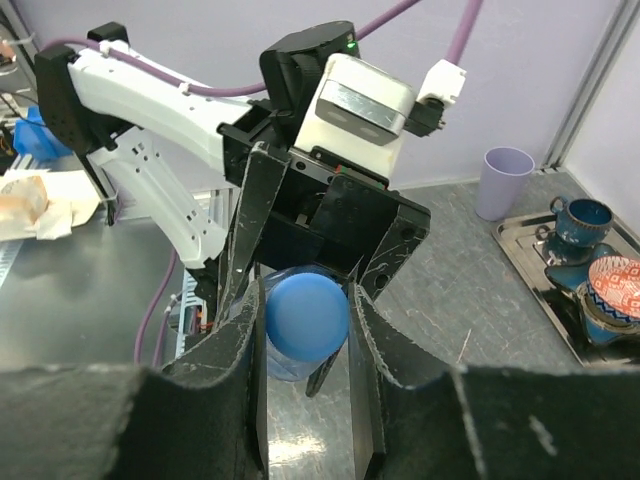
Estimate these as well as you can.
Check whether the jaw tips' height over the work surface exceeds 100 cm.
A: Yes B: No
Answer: B
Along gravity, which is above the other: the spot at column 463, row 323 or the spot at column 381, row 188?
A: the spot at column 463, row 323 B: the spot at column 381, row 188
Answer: B
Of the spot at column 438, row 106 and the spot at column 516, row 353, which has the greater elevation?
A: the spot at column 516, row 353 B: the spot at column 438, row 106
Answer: B
